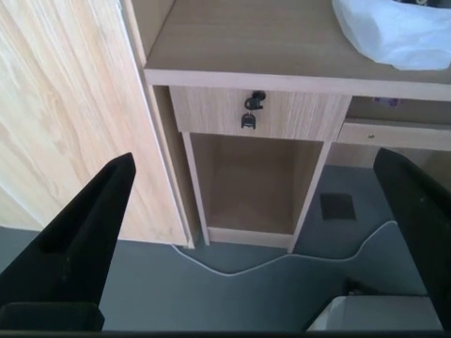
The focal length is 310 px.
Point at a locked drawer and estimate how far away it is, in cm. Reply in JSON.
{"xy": [215, 111], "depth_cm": 53.3}
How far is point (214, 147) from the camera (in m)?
0.906
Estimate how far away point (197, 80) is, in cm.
47.4
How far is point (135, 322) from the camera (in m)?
0.887
